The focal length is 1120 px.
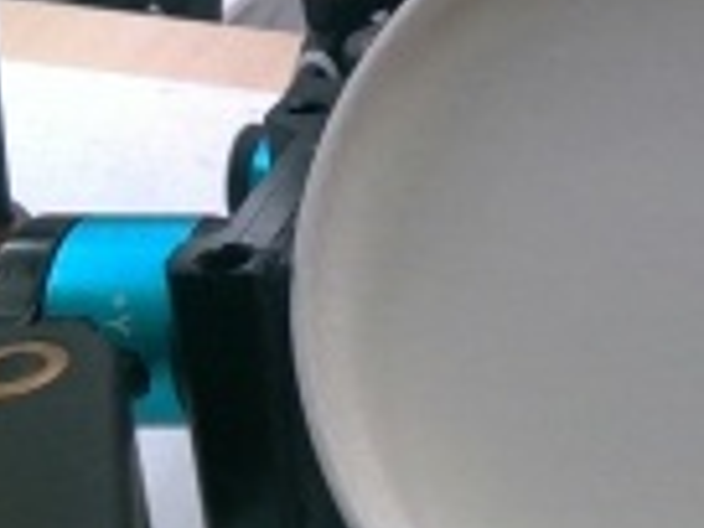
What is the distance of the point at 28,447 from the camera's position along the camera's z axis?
0.227 ft

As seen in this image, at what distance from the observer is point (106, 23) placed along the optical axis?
58.1 cm

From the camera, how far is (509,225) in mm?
80

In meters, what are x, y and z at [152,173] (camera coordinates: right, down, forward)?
(-0.072, -0.035, 0.444)

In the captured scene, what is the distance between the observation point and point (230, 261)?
0.083 m

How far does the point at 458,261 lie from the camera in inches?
3.19

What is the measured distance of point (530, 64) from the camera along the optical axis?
3.24 inches

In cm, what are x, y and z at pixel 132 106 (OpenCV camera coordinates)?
(-8.8, -6.6, 48.9)

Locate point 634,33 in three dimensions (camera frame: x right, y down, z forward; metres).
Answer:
(0.021, -0.017, 0.081)

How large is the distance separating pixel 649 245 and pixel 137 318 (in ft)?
0.124

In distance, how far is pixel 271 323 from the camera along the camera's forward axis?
3.21 inches

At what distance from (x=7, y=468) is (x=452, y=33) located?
41mm

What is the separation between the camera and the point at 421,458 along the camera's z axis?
0.081 meters

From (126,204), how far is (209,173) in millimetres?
35

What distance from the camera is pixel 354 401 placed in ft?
0.270
